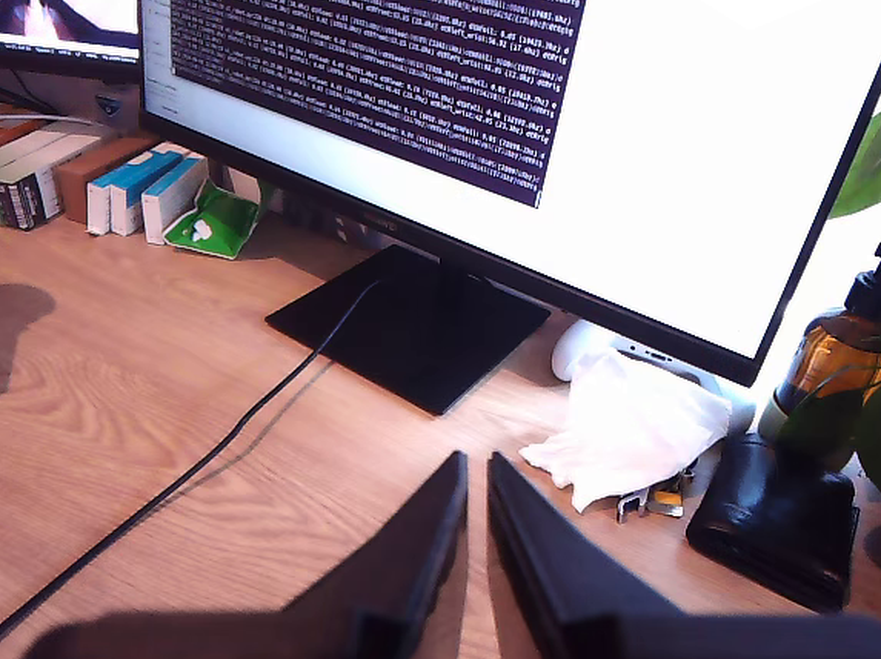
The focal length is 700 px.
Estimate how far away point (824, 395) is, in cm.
47.5
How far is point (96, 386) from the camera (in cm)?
51.5
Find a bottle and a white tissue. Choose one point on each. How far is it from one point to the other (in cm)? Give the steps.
Bottle: pixel (840, 352), depth ≈ 46.9 cm
White tissue: pixel (641, 421), depth ≈ 47.9 cm
Difference across the image ≈ 13.7 cm
Depth difference = 47.9 - 46.9 = 1.0 cm
Straight-line distance = √(difference across the image² + depth difference²) = √(13.7² + 1.0²) = 13.7 cm
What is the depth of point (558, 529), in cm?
9.8
